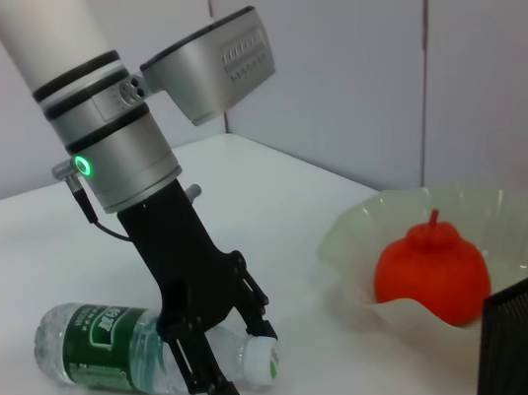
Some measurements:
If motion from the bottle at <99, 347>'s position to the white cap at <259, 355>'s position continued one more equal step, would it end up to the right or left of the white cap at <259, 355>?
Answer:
Right
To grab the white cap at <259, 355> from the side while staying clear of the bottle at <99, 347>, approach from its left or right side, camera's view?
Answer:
Right
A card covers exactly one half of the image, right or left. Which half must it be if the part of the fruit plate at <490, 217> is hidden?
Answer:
Right
